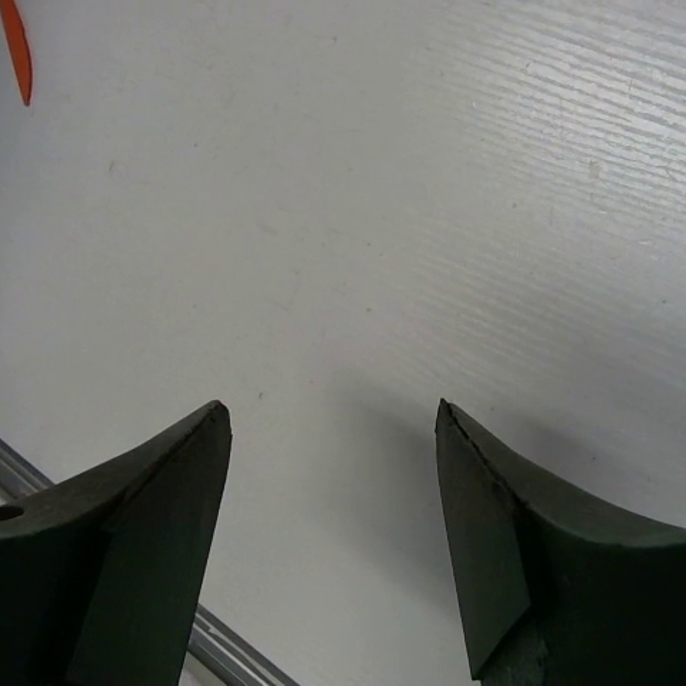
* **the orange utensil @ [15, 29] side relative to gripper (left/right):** left
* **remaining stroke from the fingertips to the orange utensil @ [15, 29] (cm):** 24.9
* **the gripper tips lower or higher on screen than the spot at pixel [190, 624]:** higher
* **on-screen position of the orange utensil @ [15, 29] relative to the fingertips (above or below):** above
